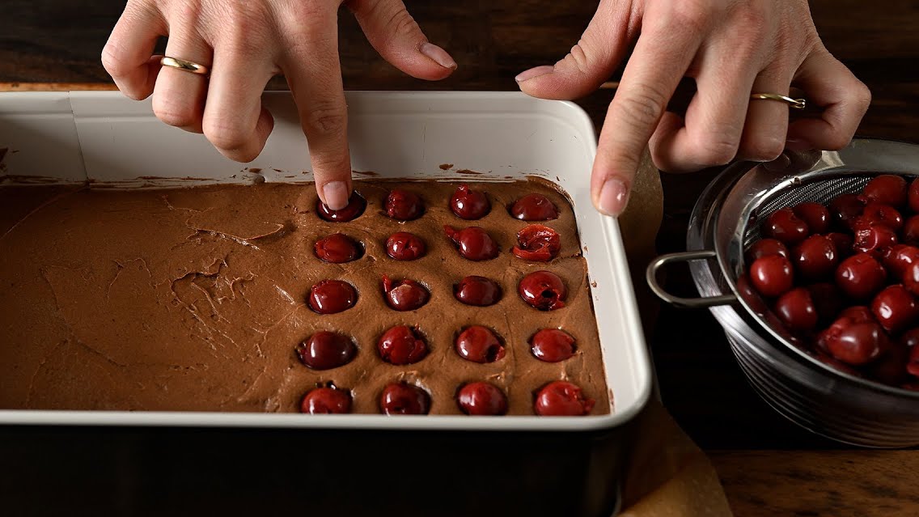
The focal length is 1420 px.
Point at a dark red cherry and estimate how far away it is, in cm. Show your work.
Pixel: (854, 341)
Edges: (822, 338), (886, 344)
Apparent size = √((886 - 822)² + (344 - 338)²) = 64 px
True size ≈ 2.2 cm
Depth = focal length · true size / apparent size = 1420 · 2.2 / 64 = 48.8 cm
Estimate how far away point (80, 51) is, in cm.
70.2
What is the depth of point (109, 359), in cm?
51.8
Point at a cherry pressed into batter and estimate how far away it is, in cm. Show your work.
Pixel: (562, 400)
Edges: (535, 399), (594, 402)
Apparent size = √((594 - 535)² + (402 - 399)²) = 59 px
True size ≈ 2.1 cm
Depth = focal length · true size / apparent size = 1420 · 2.1 / 59 = 50.5 cm
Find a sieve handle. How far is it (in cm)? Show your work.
Pixel: (675, 298)
Edges: (650, 264), (734, 302)
Apparent size = √((734 - 650)² + (302 - 264)²) = 92 px
True size ≈ 3.3 cm
Depth = focal length · true size / apparent size = 1420 · 3.3 / 92 = 50.9 cm
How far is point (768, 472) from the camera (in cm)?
51.9
